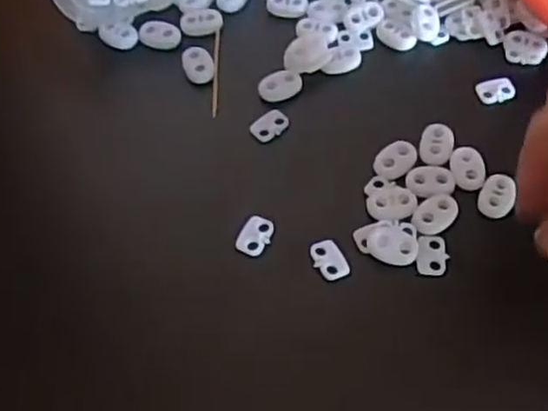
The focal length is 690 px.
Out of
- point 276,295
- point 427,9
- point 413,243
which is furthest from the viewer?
point 276,295

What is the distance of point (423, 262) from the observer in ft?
0.980

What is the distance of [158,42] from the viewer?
14.48 inches

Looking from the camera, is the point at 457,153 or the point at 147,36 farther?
the point at 147,36

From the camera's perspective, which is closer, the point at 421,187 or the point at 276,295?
the point at 421,187

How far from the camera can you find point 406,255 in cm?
29.8

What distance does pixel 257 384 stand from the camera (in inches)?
23.76

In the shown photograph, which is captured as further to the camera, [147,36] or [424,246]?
[147,36]

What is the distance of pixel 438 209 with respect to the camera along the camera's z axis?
0.308 metres

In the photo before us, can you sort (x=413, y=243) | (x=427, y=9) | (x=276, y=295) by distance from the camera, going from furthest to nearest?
(x=276, y=295)
(x=427, y=9)
(x=413, y=243)

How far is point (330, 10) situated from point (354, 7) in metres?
0.013

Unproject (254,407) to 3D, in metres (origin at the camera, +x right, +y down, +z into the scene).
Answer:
(-0.016, 0.174, 0.599)

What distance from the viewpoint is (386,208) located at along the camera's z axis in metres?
0.309

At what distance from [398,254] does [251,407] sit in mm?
346

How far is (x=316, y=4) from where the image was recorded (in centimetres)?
37.6

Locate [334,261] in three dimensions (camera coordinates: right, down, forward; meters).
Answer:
(0.026, 0.025, 0.301)

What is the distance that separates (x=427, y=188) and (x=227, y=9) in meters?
0.152

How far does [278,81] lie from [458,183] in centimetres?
10.3

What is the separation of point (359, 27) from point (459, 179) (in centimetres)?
10.5

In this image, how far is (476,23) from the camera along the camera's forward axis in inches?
14.15

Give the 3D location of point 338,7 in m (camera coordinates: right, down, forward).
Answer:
(0.035, -0.107, 0.374)

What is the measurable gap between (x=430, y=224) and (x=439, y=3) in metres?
0.133

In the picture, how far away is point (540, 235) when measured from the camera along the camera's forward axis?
0.273 meters
